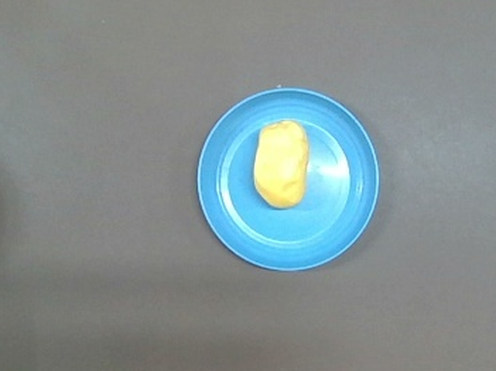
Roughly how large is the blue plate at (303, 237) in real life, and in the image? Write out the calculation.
True size ≈ 20.0 cm
Edge pixels: (288, 89), (288, 270)
Size in the image = 270 − 89 = 181 px
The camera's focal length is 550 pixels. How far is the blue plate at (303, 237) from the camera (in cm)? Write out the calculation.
Depth = focal length × true size / size in the image = 550 × 20.0 / 181 = 60.8 cm
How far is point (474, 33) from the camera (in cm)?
59.4
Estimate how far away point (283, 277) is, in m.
0.628
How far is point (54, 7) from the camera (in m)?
0.603
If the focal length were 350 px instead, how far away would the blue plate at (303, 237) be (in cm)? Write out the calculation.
Depth = focal length × true size / size in the image = 350 × 20.0 / 181 = 38.7 cm
